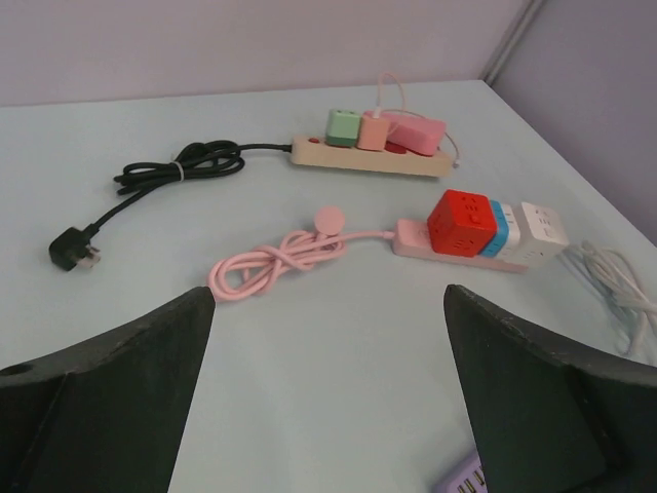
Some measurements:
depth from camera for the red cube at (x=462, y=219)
It's 47.1 centimeters away.
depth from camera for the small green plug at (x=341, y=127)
It's 55.0 centimeters away.
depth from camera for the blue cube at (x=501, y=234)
It's 48.2 centimeters away.
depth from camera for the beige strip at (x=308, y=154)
It's 56.0 centimeters away.
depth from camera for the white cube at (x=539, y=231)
It's 49.2 centimeters away.
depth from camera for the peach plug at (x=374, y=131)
It's 56.6 centimeters away.
